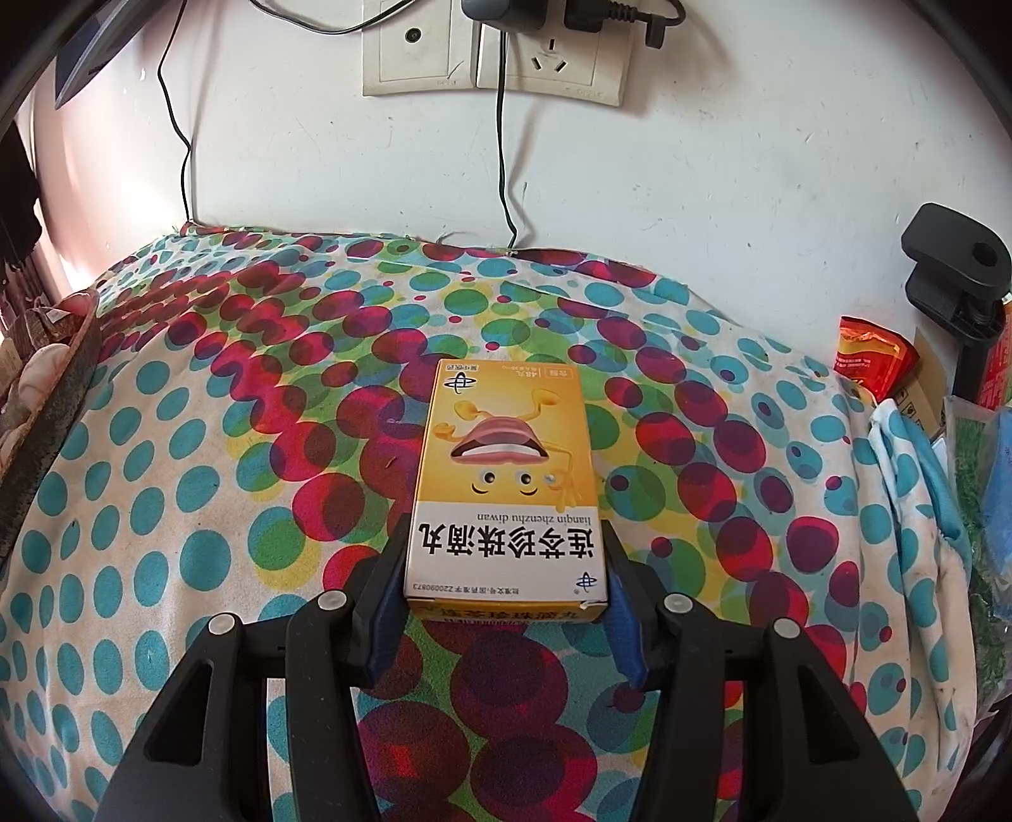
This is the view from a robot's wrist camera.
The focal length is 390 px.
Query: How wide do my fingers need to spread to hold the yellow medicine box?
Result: Around 51 mm.
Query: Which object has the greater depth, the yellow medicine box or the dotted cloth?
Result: The dotted cloth.
